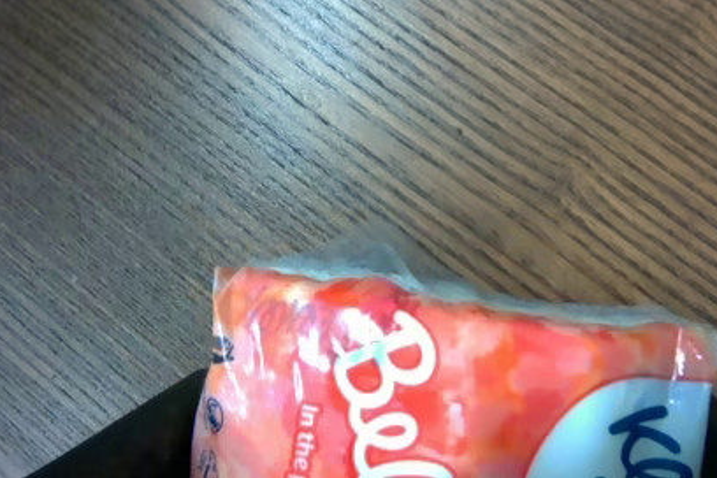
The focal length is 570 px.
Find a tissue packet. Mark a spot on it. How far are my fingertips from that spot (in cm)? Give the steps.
Where the fingertips would meet: at (436, 397), depth ≈ 9.5 cm
Tissue packet: at (461, 399), depth ≈ 6.9 cm
Forward = object depth - fingertip depth = 6.9 - 9.5 = -2.6 cm
Right of the fingertips ≈ 0.3 cm
Down from the fingertips ≈ -0.9 cm
Total distance = √(forward² + right² + down²) = √((-2.6)² + 0.3² + (-0.9)²) = 2.8 cm
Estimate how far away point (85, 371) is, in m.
0.11
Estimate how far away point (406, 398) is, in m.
0.07
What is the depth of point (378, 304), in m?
0.07
